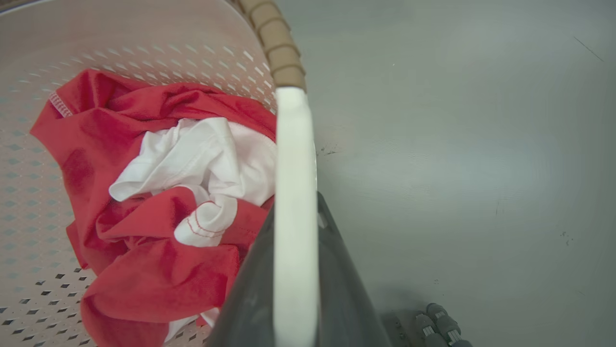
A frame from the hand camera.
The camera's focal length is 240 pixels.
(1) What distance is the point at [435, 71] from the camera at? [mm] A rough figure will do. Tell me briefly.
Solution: 290 mm from the camera.
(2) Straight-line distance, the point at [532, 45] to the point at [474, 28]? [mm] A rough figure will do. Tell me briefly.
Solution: approx 80 mm
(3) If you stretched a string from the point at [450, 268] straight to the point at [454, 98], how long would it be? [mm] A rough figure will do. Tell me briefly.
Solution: Around 220 mm, point to point.
